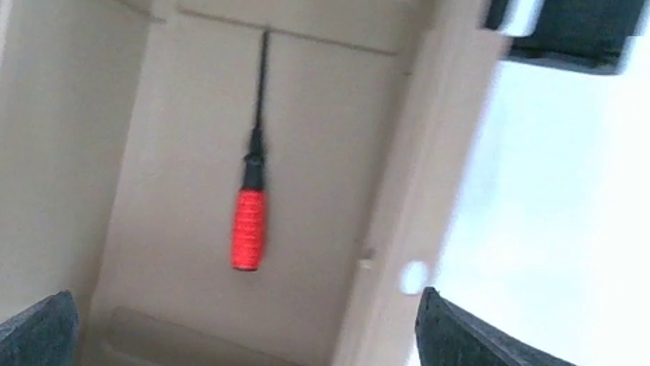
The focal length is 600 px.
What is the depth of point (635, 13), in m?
0.234
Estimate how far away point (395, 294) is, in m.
0.254
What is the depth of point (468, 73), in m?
0.238
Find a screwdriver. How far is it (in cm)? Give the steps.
Pixel: (248, 242)
Opposite edges: (246, 271), (263, 30)
Size in the image = √((263 − 246)² + (271 − 30)²) = 242 px
Real size ≈ 17.0 cm
Depth = focal length × real size / size in the image = 600 × 17.0 / 242 = 42.1 cm
